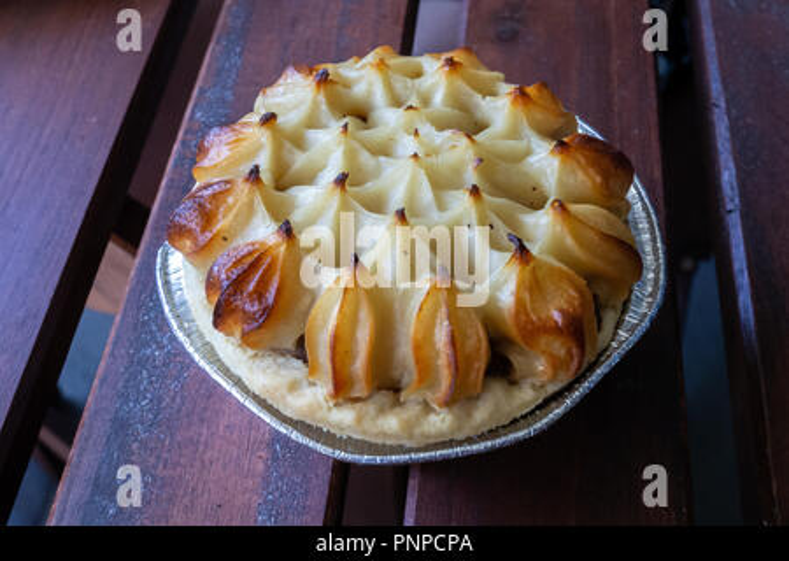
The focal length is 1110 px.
I'm curious how wide the fluted foil container @ (440, 449) is. Tell me briefly. Around 11 centimeters, I'd say.
What's the z-distance of the fluted foil container @ (440, 449) from the camera? Answer in a sentence. I'd say 27 centimeters.
